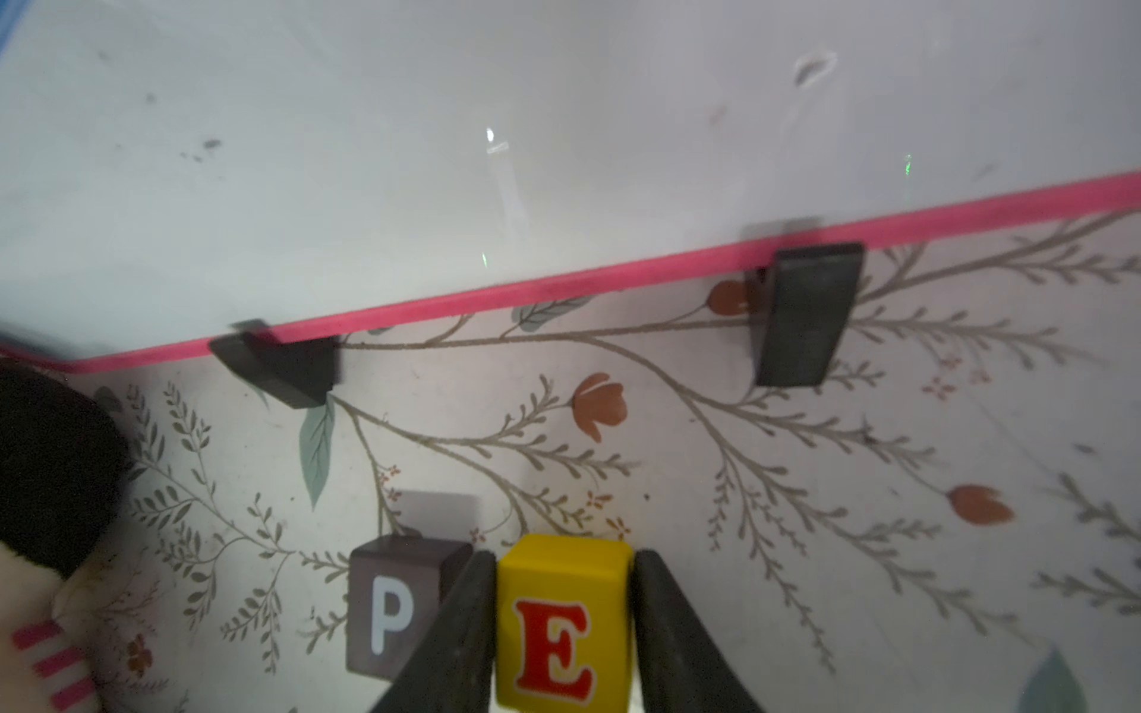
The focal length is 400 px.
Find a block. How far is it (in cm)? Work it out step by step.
Pixel: (564, 647)
Edge pixels: (496, 623), (630, 624)
Size in pixels = sqrt((630 - 496)**2 + (624 - 623)**2) = 134 px
Actual size ~ 2.9 cm
Distance from the camera = focal length * actual size / size in pixels = 400 * 2.9 / 134 = 8.7 cm
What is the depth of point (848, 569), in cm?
8.7
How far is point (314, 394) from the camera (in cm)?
12.7
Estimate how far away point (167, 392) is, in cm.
16.5
